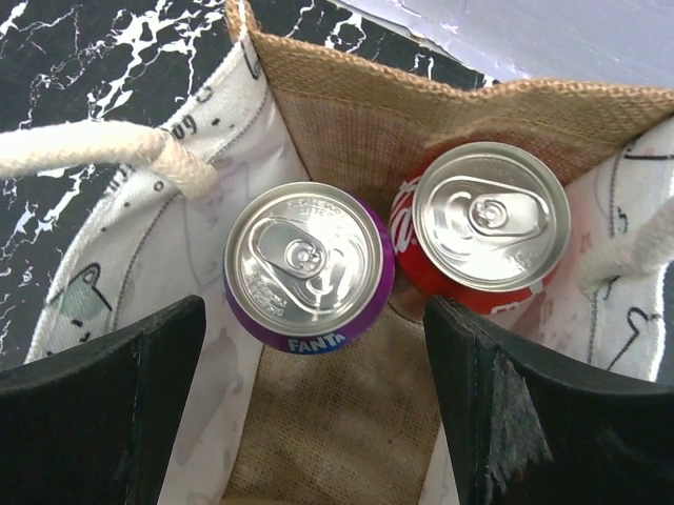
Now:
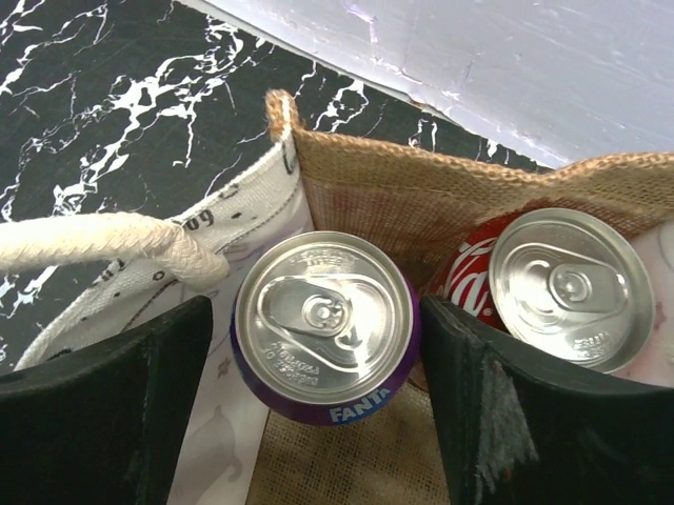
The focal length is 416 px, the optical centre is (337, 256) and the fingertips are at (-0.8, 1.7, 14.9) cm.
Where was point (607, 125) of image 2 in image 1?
[602, 58]
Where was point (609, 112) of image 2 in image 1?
[604, 43]
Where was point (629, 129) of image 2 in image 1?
[623, 62]
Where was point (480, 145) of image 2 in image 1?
[476, 81]
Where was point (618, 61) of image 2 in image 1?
out of view
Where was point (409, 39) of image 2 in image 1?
out of view
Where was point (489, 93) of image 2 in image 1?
[486, 25]
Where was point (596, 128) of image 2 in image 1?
[592, 62]
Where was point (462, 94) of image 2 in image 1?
[461, 27]
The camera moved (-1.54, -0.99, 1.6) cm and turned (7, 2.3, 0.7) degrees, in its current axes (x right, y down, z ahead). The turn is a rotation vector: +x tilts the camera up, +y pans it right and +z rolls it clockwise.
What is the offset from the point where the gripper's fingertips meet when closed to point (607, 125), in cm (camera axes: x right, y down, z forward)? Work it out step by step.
Match in image 1: (602, 58)
Lens distortion: small
With the camera's turn undone = (602, 58) rotated by (-7, -2.3, -0.7) degrees = (565, 118)
Parallax in x = 565 - 607 = -42 px
Pixels from centre = 565 - 337 = 228 px
Depth = (focal length * move right - pixels from centre * move ahead) / parallax = (416 * (-1.54) - 228 * 1.6) / (-42) = (-640.64 - 364.8) / (-42) = -1005.44 / (-42) = 23.9 cm
Right of the camera: about 15.7 cm
Down from the camera: about -7.7 cm
Offset = (right, down, depth) - fingertips = (15.7, -7.7, 23.9) - (-0.8, 1.7, 14.9) = (16.5, -9.4, 9.0) cm
Is that point where the fingertips would close? no
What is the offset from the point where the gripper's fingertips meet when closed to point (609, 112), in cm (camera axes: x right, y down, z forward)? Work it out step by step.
Match in image 1: (604, 43)
Lens distortion: small
With the camera's turn undone = (604, 43) rotated by (-7, -2.3, -0.7) degrees = (566, 105)
Parallax in x = 566 - 609 = -43 px
Pixels from centre = 566 - 337 = 229 px
Depth = (focal length * move right - pixels from centre * move ahead) / parallax = (416 * (-1.54) - 229 * 1.6) / (-43) = (-640.64 - 366.4) / (-43) = -1007.04 / (-43) = 23.4 cm
Right of the camera: about 15.5 cm
Down from the camera: about -8.3 cm
Offset = (right, down, depth) - fingertips = (15.5, -8.3, 23.4) - (-0.8, 1.7, 14.9) = (16.3, -10.0, 8.5) cm
Is that point where the fingertips would close? no
